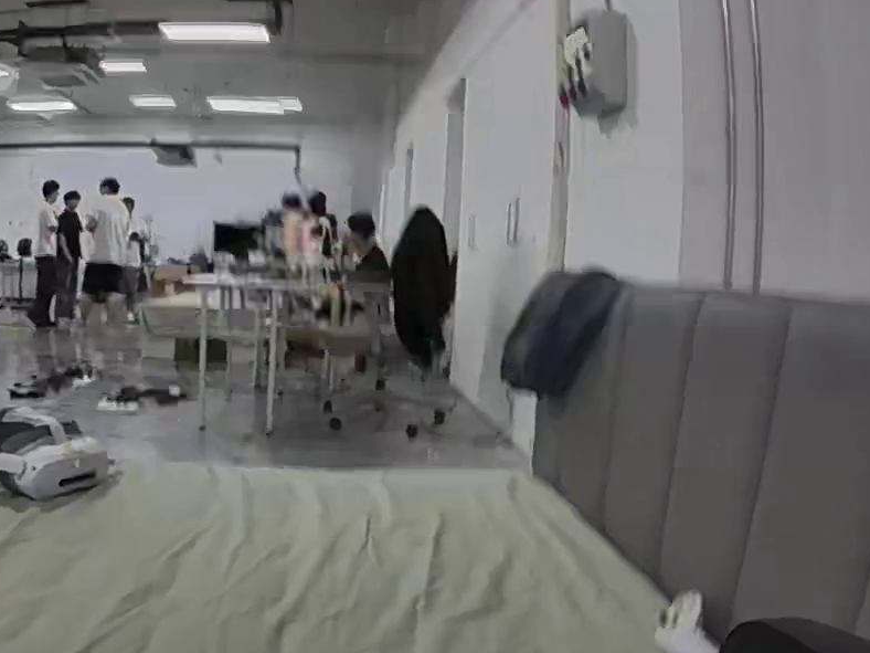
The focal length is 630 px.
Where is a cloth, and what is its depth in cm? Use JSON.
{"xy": [564, 317], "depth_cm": 94.6}
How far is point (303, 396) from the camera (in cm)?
403.0
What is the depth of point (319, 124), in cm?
627.2
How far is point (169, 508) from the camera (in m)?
0.903
